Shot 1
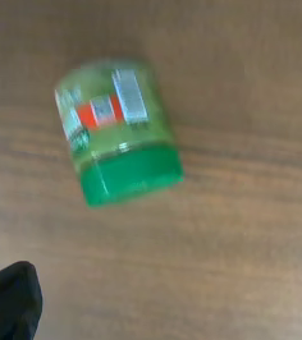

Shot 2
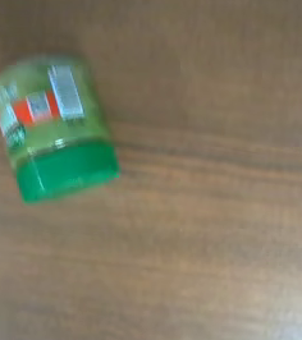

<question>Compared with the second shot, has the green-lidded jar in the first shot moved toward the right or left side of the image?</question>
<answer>right</answer>
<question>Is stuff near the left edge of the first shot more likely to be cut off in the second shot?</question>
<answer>yes</answer>
